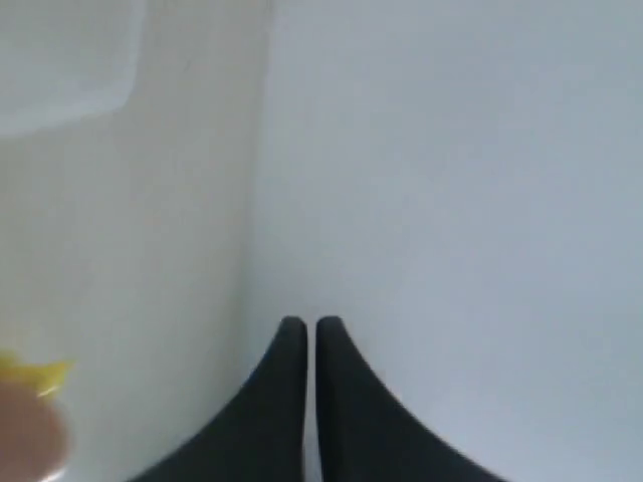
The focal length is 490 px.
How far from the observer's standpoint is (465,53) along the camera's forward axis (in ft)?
1.074

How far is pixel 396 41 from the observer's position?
1.129ft

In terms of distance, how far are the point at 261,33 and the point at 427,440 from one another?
0.349 m

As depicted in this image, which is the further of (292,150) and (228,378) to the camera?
(228,378)

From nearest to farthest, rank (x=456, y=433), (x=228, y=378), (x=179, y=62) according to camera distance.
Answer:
(x=179, y=62) → (x=456, y=433) → (x=228, y=378)

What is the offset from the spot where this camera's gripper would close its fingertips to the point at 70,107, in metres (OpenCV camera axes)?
(-0.111, -0.083, 0.104)

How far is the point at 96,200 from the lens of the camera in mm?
270

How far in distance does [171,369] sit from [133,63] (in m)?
0.326

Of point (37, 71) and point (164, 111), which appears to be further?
point (164, 111)

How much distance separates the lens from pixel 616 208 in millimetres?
338

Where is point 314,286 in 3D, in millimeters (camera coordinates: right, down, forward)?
(-6, 71, 532)

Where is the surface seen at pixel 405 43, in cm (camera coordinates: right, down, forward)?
(5.9, -12.2, 34.2)

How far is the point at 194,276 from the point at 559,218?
0.983 ft

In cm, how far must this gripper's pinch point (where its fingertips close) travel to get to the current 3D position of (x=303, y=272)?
40.7

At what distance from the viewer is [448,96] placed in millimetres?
348

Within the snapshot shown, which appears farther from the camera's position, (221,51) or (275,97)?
(275,97)

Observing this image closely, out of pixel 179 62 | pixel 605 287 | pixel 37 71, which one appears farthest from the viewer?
pixel 605 287

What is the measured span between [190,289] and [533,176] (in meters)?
0.298

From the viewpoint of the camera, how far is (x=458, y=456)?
0.065 metres

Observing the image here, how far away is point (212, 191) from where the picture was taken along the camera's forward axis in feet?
1.322

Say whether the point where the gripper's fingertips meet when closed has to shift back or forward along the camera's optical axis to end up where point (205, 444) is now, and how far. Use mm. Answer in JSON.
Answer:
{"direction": "back", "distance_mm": 52}

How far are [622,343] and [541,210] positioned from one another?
0.442 ft

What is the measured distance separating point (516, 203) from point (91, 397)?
33.7 cm

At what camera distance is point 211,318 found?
0.534 meters

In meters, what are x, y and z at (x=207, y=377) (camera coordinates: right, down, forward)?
(-0.138, 0.192, 0.611)

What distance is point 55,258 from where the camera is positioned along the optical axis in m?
0.258

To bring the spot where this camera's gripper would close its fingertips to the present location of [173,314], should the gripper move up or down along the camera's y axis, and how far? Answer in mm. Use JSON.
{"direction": "down", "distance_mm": 50}
